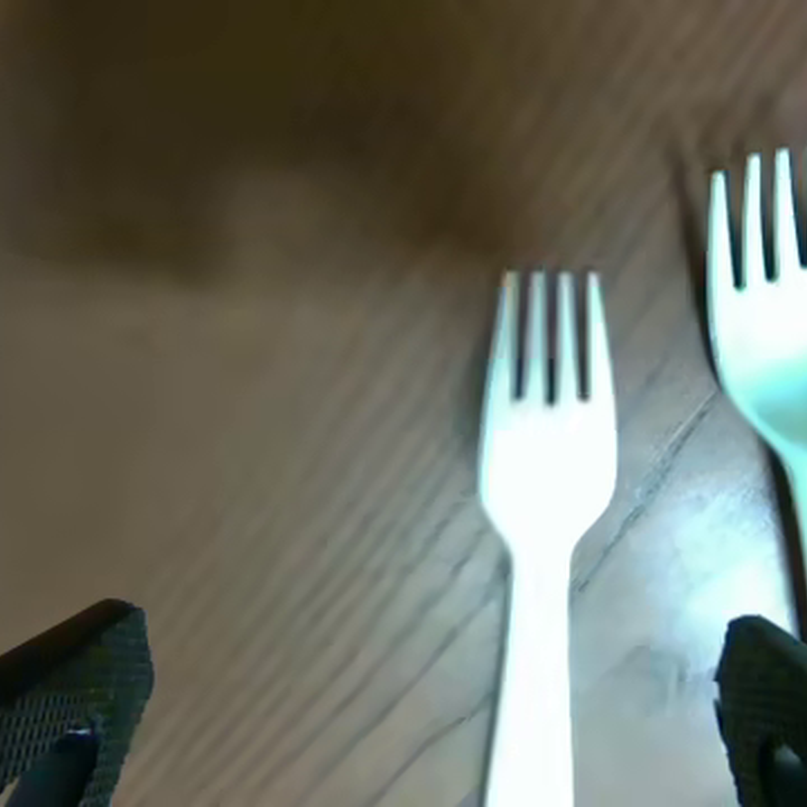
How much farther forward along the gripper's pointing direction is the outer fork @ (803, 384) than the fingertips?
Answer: 5.5 centimetres
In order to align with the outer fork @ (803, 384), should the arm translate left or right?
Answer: Right
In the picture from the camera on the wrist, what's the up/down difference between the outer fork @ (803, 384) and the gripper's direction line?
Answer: Up by 1.7 centimetres
